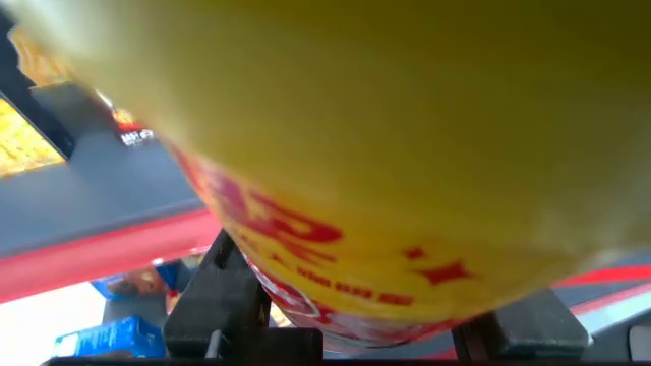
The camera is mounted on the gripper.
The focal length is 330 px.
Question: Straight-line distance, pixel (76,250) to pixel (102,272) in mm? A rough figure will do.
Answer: It comes to 29 mm.

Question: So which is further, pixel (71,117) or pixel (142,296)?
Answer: Pixel (142,296) sits farther back.

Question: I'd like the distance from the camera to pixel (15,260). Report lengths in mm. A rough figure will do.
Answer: It's about 263 mm away.

